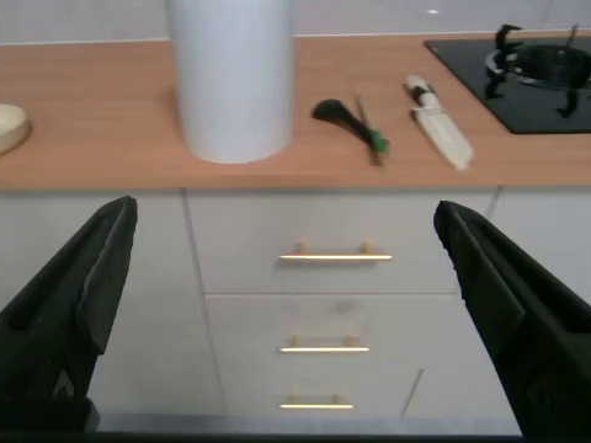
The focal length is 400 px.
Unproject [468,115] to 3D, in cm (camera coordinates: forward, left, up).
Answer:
(60.1, -24.7, 15.4)

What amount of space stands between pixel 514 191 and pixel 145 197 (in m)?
0.457

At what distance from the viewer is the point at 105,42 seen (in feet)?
2.967

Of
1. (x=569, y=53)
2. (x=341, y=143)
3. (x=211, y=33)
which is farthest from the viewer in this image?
(x=569, y=53)

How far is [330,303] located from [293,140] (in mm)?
273

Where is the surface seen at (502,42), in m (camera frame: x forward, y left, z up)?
(0.786, -0.387, 0.337)

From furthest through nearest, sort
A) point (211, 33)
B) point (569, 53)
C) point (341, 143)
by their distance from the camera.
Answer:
point (569, 53) > point (341, 143) > point (211, 33)

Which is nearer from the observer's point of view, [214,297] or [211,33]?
[211,33]

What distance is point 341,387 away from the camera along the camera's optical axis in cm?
82.9

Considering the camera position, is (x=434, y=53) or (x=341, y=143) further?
(x=434, y=53)

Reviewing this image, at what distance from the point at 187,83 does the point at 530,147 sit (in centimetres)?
43.3

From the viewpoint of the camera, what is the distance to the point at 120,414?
92.5 cm

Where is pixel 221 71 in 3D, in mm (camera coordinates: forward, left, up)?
(410, 78, 155)

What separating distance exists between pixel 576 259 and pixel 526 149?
0.190 meters

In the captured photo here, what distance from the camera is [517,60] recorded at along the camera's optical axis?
0.733 metres

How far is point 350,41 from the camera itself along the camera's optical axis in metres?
0.882

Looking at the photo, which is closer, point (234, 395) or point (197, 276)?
point (197, 276)

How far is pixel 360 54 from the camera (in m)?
0.803

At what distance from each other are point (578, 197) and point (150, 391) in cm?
83.3

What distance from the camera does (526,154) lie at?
0.525 metres

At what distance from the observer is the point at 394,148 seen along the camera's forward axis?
1.723 ft

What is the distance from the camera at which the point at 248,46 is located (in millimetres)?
404

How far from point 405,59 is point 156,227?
0.562 meters
